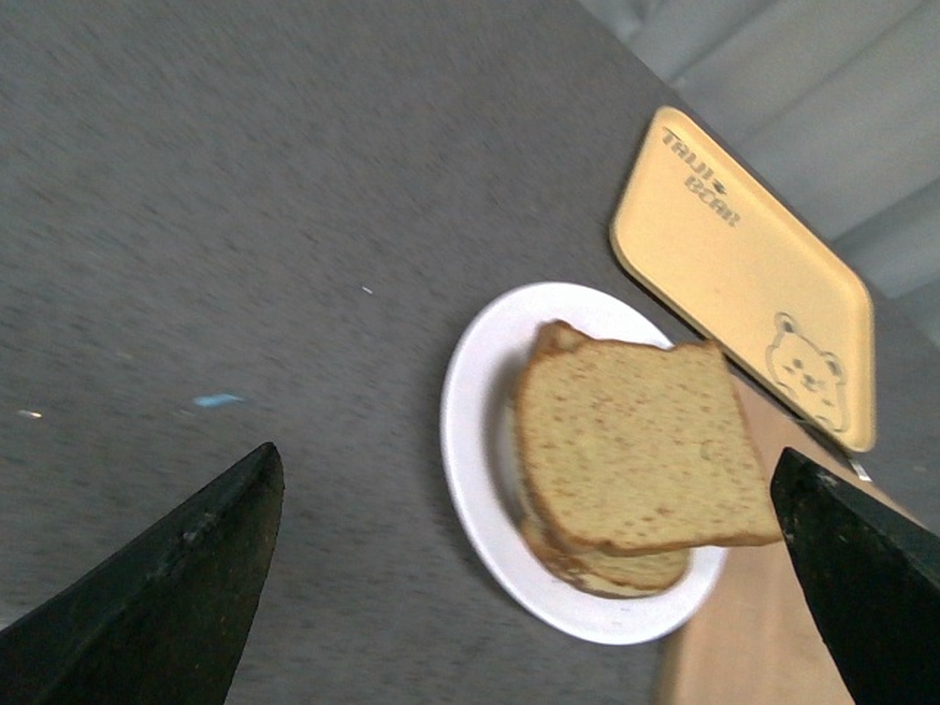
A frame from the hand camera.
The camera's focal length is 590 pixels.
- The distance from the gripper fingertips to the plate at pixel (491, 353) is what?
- 219 mm
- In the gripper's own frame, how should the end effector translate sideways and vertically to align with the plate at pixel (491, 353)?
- 2 mm right and 89 mm down
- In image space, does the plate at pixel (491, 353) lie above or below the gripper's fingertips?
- above
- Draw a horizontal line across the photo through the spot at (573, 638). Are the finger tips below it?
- no
